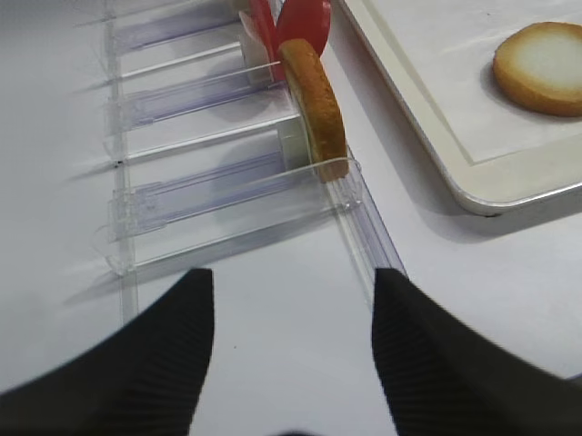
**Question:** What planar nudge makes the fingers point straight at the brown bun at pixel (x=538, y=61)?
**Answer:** 0.200 m right / 0.040 m up

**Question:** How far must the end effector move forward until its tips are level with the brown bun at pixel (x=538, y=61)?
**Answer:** 0.271 m

